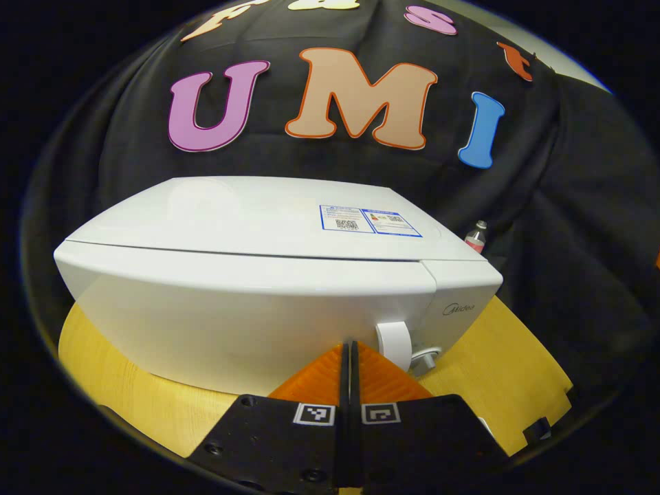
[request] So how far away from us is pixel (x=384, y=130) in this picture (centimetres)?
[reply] The depth is 45.8 centimetres.
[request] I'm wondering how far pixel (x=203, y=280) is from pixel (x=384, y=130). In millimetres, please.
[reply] ~536 millimetres
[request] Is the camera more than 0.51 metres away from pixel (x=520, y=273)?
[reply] Yes.
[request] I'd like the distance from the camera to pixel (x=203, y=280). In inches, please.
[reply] 3.8 inches from the camera.
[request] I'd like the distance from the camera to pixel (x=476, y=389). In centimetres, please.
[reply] That's 22.4 centimetres.
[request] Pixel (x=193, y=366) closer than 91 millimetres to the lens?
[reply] No.
